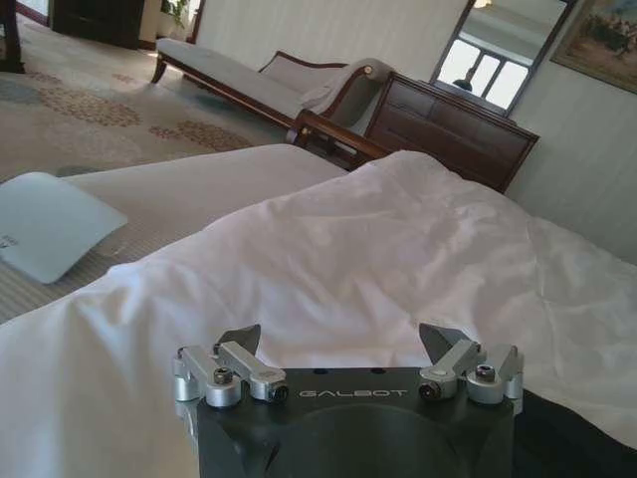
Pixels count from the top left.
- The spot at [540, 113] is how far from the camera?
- 2.91 m
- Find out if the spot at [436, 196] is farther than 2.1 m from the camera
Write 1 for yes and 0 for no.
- 0
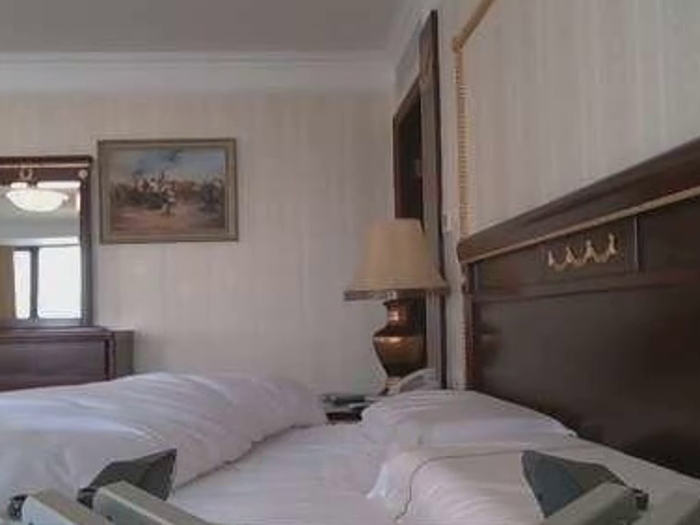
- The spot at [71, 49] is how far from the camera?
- 3.96 m
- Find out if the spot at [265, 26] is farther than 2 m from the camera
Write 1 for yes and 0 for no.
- 1
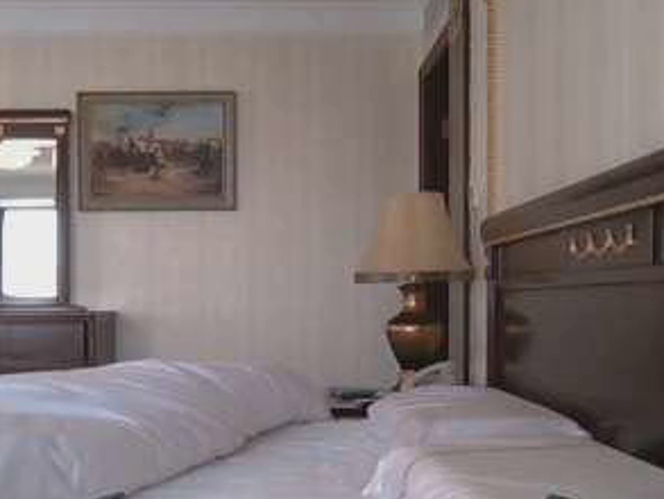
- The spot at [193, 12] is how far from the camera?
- 4.36 m
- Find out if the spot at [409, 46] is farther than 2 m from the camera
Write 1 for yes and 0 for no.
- 1
